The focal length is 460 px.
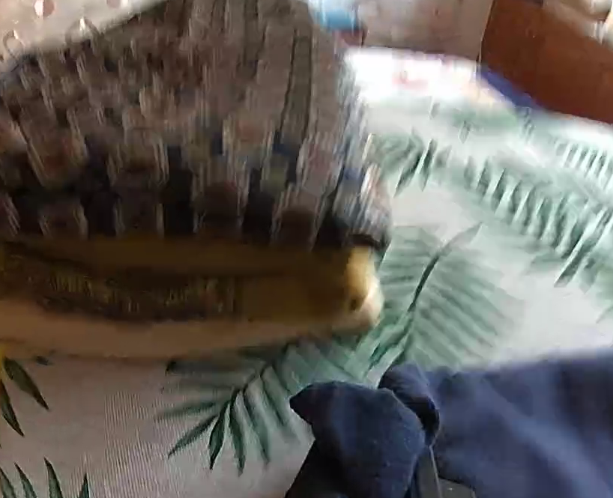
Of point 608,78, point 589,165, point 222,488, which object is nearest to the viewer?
point 222,488

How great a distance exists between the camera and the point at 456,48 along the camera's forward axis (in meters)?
2.034

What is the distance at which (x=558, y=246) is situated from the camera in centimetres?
22.4

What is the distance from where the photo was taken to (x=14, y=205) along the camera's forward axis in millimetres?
115

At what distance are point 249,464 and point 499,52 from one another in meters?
2.275

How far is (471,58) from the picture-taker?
2.083 m

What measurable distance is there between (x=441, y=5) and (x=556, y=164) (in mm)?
1960

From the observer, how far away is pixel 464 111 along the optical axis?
0.344m

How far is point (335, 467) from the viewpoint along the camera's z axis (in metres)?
0.098

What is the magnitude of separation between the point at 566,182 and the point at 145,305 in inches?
10.65

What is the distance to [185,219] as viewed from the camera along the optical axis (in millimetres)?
130

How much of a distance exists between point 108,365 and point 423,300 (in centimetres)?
13.0

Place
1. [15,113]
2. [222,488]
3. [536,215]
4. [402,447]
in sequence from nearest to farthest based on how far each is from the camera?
[402,447] < [222,488] < [15,113] < [536,215]

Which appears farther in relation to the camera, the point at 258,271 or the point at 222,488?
the point at 258,271

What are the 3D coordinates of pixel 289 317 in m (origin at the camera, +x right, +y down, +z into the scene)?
(-0.006, 0.024, 0.164)

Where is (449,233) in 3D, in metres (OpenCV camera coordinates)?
(0.071, -0.009, 0.225)

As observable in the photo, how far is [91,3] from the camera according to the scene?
156.1 cm

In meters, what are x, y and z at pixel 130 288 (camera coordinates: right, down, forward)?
(-0.059, 0.011, 0.148)

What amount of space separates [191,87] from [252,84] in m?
0.024

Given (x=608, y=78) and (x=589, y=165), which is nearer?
(x=589, y=165)

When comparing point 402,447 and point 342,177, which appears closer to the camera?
point 402,447

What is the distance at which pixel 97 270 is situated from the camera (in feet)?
0.468

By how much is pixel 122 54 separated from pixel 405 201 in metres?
0.167
